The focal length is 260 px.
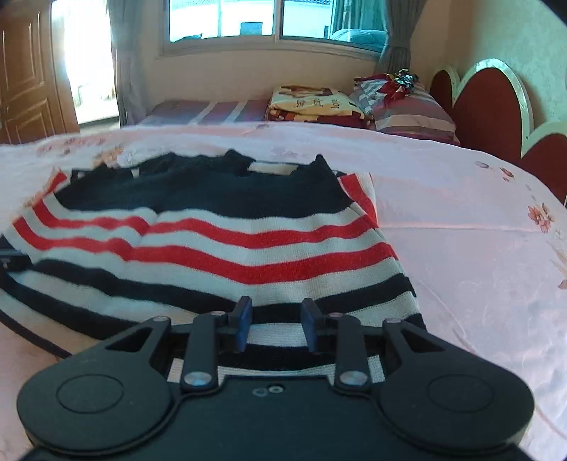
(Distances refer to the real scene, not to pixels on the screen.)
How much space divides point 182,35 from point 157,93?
20.65 inches

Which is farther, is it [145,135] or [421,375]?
[145,135]

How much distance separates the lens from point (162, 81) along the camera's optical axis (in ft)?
5.013

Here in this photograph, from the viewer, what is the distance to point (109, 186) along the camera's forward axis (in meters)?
0.282

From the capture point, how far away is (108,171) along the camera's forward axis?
0.303 meters

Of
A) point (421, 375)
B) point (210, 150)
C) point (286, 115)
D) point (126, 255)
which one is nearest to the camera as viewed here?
point (421, 375)

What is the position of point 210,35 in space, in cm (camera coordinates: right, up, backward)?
(-51.8, 154.6, -148.4)

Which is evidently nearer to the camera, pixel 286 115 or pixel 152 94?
pixel 286 115

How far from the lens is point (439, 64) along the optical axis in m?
1.294

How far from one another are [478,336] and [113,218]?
35.7 cm

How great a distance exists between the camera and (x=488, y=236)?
255mm

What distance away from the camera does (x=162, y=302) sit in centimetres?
15.2

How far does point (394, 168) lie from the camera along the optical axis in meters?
0.352

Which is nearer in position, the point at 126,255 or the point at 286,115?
the point at 126,255

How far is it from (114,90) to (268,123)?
181.5 cm

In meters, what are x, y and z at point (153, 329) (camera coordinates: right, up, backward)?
(-0.043, -0.030, -0.079)

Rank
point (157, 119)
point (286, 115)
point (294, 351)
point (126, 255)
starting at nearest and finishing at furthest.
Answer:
point (294, 351) → point (126, 255) → point (286, 115) → point (157, 119)

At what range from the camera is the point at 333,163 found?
350 mm

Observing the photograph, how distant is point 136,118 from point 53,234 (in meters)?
1.828

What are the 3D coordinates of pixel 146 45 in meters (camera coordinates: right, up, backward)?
(-0.965, 1.421, -1.331)

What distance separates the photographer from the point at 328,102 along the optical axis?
1.170 m

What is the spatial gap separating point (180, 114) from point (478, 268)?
5.374 ft

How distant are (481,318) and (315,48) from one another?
182.6cm
